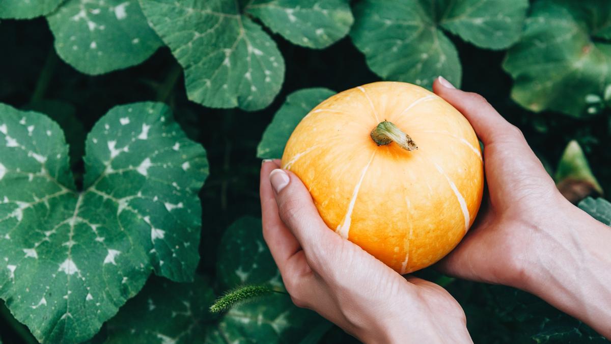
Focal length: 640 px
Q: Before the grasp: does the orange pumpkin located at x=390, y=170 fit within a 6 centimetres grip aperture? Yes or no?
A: No.
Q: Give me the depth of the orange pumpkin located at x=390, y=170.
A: 0.442 metres from the camera.
